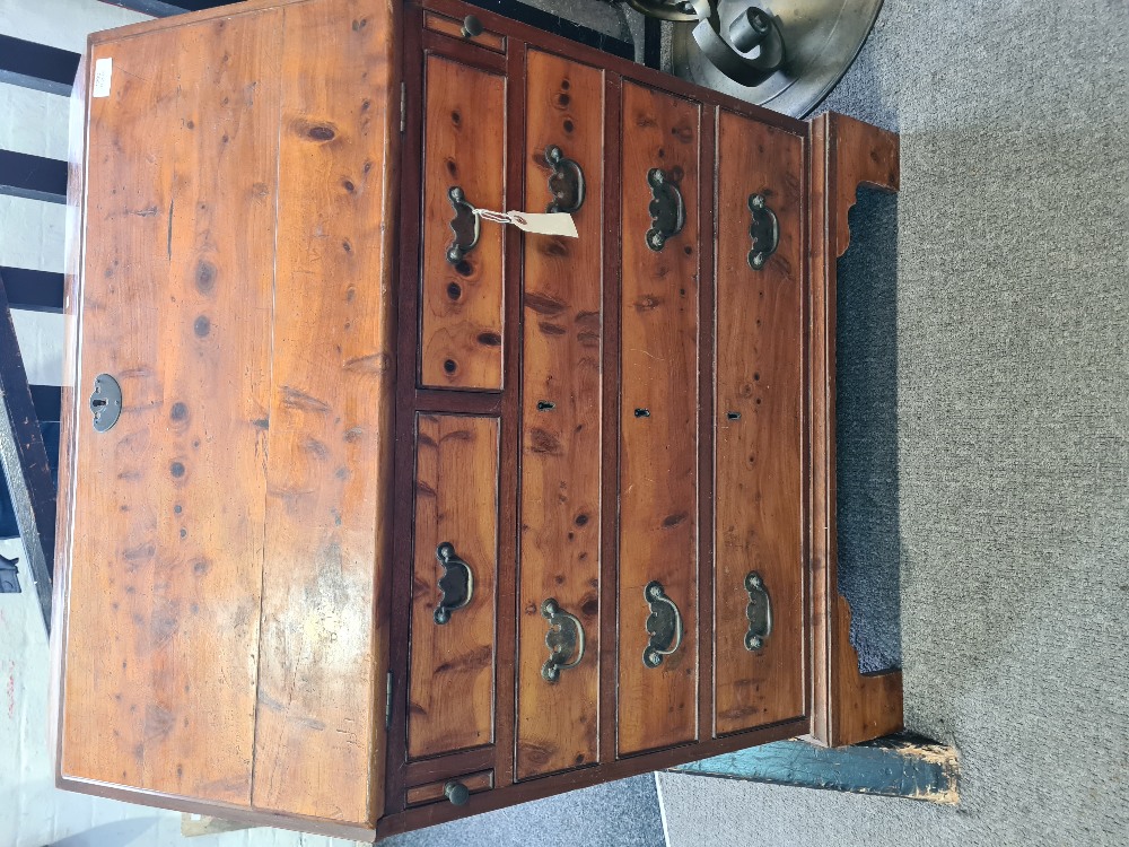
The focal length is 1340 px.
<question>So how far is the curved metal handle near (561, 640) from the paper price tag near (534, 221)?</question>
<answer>A string stretched from the curved metal handle near (561, 640) to the paper price tag near (534, 221) would measure 0.50 metres.</answer>
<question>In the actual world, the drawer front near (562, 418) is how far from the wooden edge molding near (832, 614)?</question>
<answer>A straight line from the drawer front near (562, 418) to the wooden edge molding near (832, 614) would be 0.50 metres long.</answer>
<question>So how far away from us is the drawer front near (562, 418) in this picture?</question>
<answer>The estimated depth of the drawer front near (562, 418) from the camera is 1.61 metres.</answer>
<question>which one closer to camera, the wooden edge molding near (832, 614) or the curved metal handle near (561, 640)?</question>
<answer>Between the wooden edge molding near (832, 614) and the curved metal handle near (561, 640), the lens is nearest to the curved metal handle.</answer>
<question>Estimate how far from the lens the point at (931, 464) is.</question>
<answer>The estimated depth of the point at (931, 464) from the camera is 1.84 metres.</answer>
